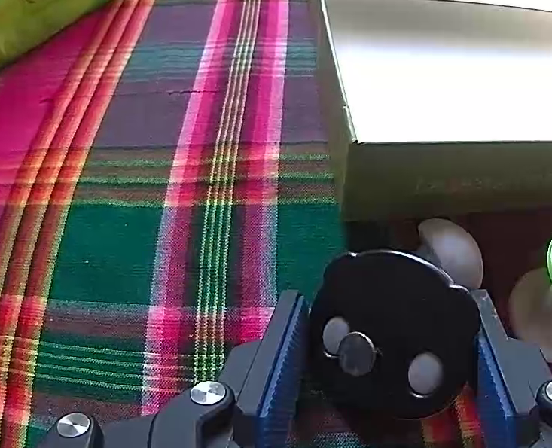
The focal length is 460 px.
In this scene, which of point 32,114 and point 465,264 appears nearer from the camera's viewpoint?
point 465,264

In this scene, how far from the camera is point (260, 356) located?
0.096 metres

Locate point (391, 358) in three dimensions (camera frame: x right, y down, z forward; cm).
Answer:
(2.6, 3.2, 10.4)

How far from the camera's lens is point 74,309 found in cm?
13.6

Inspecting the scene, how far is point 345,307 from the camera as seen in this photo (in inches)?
4.41

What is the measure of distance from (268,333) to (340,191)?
5.6 centimetres

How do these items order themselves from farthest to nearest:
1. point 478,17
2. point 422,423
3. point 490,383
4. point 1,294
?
point 478,17 → point 1,294 → point 422,423 → point 490,383

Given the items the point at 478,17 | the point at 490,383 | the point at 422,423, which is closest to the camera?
the point at 490,383

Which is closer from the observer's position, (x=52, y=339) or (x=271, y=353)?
(x=271, y=353)

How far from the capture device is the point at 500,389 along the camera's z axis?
76 millimetres

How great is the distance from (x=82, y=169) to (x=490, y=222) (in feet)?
0.494

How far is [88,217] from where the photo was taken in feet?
0.507

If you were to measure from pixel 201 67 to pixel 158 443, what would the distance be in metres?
0.163

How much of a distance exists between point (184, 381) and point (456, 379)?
0.072 meters

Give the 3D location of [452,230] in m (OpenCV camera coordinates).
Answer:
(0.050, 0.002, 0.126)

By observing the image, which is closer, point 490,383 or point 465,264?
point 490,383

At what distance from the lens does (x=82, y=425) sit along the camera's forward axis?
0.075 meters

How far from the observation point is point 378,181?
130 mm

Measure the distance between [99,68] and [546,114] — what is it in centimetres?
20.6

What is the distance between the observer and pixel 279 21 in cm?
21.5

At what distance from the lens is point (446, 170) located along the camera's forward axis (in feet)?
0.414

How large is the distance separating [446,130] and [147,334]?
13.0 cm

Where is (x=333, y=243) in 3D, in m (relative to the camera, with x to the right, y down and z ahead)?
(0.018, 0.006, 0.145)
